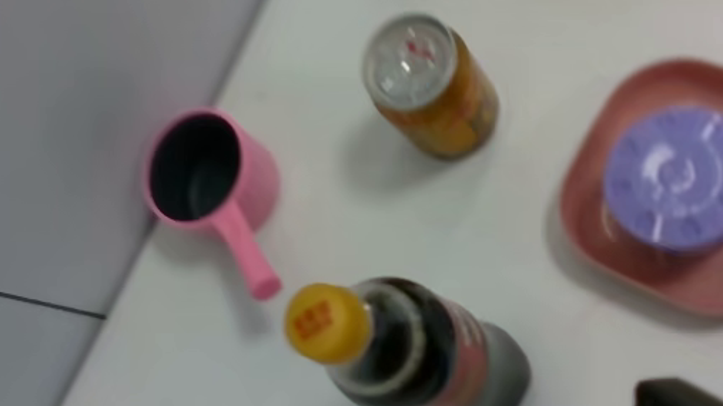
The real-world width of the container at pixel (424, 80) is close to 5.8 centimetres.
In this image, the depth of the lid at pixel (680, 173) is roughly 44.6 centimetres.
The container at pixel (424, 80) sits 48.2 centimetres from the camera.
